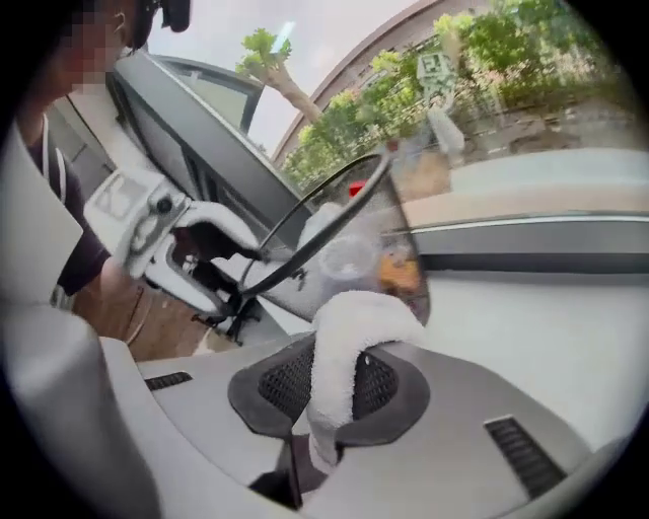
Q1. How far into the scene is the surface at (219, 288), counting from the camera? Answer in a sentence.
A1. From the viewpoint of this photo, the surface at (219, 288) is 130.6 cm away.

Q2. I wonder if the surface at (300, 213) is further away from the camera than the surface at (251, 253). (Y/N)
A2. Y.

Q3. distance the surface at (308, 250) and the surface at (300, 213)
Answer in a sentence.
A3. The surface at (308, 250) and the surface at (300, 213) are 37.6 cm apart.

